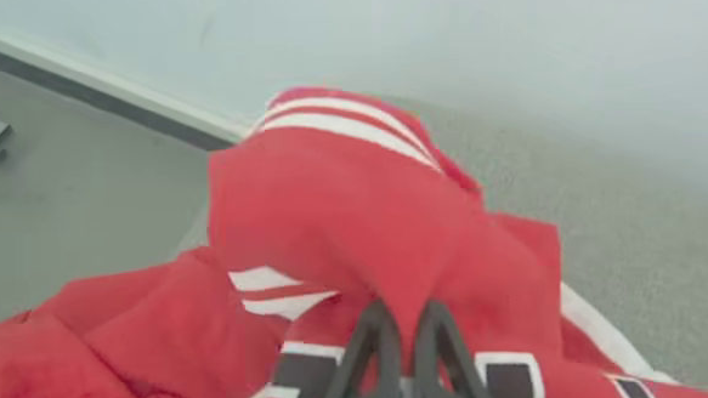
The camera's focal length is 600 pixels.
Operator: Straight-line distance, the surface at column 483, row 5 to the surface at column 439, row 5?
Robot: 3.6 centimetres.
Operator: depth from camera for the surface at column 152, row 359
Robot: 22.0 centimetres.
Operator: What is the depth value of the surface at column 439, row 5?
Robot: 48.9 centimetres.
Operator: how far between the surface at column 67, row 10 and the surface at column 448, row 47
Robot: 39.5 centimetres.
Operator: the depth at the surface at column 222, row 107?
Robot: 65.5 centimetres.
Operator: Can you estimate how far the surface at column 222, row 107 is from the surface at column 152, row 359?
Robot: 46.6 centimetres.
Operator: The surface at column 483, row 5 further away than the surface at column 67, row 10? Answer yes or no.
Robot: No.
